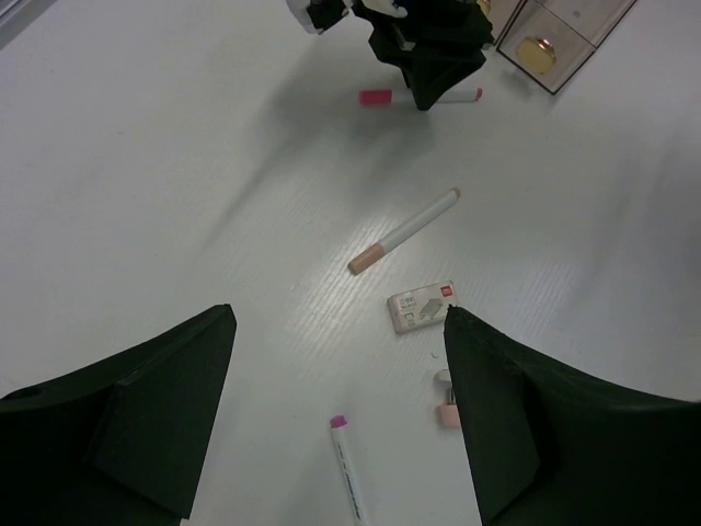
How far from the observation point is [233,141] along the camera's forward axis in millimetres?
379

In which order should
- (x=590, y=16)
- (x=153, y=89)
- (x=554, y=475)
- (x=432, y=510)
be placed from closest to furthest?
(x=554, y=475) < (x=432, y=510) < (x=153, y=89) < (x=590, y=16)

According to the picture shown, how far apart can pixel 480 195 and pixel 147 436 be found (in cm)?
36.1

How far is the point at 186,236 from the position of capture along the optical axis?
1.154 ft

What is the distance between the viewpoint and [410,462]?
330mm

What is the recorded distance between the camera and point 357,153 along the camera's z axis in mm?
392

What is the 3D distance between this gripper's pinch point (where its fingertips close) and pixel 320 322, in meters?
0.202

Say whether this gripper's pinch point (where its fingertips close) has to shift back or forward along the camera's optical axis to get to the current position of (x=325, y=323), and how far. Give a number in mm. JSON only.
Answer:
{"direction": "forward", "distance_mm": 199}

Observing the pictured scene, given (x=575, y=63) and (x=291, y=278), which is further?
(x=575, y=63)

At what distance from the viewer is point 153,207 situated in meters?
0.354

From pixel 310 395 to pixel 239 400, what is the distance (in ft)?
0.177

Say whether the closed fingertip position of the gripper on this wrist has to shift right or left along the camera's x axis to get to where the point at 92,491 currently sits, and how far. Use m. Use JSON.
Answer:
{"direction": "left", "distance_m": 0.038}

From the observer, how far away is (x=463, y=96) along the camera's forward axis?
0.423m

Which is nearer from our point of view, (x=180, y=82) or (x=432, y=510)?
(x=432, y=510)

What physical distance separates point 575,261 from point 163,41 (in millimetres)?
433

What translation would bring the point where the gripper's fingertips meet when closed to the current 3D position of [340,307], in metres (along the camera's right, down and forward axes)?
(-0.005, 0.017, 0.204)

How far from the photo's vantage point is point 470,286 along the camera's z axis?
373 mm

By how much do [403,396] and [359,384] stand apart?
37 mm

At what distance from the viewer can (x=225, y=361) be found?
14.5cm

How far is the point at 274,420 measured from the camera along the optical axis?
32.4cm

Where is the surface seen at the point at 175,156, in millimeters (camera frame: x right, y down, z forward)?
(-154, -93, 368)

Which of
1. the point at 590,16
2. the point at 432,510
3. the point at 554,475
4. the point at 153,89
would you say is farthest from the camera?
the point at 590,16

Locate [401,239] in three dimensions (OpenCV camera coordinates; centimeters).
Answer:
(4.1, -2.1, 37.3)

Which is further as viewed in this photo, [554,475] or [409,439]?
[409,439]

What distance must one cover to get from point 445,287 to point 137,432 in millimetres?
295

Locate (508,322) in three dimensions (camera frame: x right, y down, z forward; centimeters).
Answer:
(13.3, 5.1, 37.0)

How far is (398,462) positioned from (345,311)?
0.405 feet
